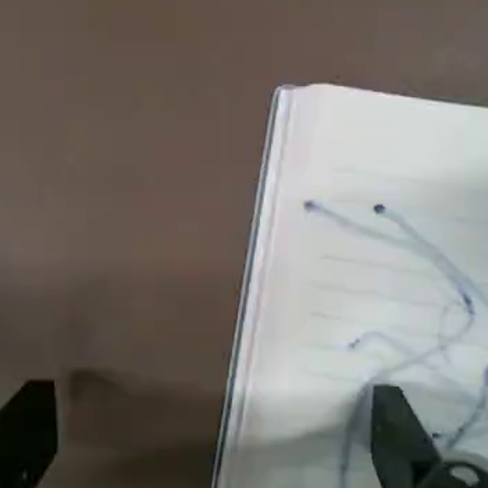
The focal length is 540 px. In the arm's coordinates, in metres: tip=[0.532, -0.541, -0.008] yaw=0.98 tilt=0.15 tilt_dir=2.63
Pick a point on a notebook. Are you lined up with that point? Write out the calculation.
Notebook: at (485, 260)
Where the gripper would land: (217, 391)
Offset right in the picture ≈ 0.073 m
Offset up in the picture ≈ 0.039 m
Picture right, in the arm's axes = (cos(yaw), sin(yaw)) = (cos(0.98), sin(0.98)) = (0.557, 0.830)
Picture up, in the arm's axes = (-sin(yaw), cos(yaw)) = (-0.830, 0.557)
Move = offset right × picture right + offset up × picture up = 0.073 × (0.557, 0.830) + 0.039 × (-0.830, 0.557) = (0.008, 0.082) m
New position = tip + move = (0.532, -0.541) + (0.008, 0.082) = (0.540, -0.459) m
Distance to move = √(0.008² + 0.082²) = 0.082 m
Lined up (within 0.02 m)? 0.082 ≥ 0.02, so no
